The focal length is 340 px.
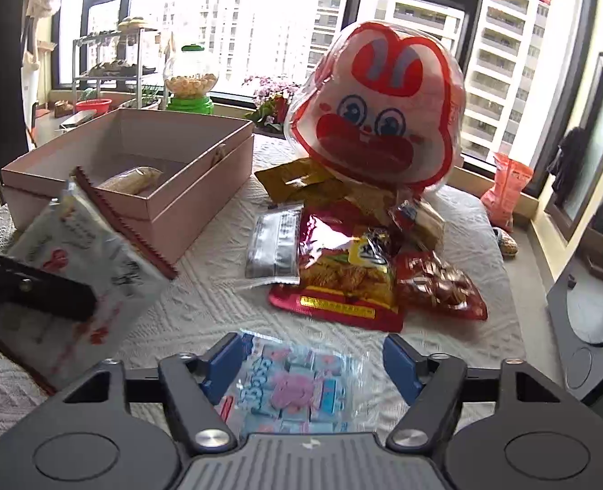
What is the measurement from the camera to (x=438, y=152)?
14.06 inches

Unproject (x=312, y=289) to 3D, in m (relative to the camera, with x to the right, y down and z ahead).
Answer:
(0.008, 0.032, 0.241)

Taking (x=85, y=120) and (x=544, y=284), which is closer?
(x=544, y=284)

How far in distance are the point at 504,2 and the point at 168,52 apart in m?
2.221

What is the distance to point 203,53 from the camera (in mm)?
417

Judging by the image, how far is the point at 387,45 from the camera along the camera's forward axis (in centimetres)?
33.1

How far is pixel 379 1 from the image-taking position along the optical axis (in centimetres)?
152.9

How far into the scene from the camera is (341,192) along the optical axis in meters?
0.347

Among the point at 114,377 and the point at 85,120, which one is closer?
the point at 114,377

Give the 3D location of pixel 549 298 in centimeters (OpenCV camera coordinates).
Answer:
(102.6, 21.0, 110.4)

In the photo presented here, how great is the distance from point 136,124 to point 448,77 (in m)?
0.383

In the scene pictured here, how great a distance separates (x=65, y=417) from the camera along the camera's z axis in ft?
0.172

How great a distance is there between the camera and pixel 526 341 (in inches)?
38.11

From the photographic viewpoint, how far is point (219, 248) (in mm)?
272

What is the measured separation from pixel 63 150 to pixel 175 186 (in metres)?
0.200

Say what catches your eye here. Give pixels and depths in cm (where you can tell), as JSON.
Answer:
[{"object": "open pink box", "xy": [136, 168]}, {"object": "white cloth", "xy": [217, 290], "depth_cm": 23.4}, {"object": "blue-pink candy bag", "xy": [294, 389], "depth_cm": 16.1}]

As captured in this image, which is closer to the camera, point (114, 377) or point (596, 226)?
point (114, 377)

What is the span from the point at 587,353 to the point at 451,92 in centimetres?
92.6
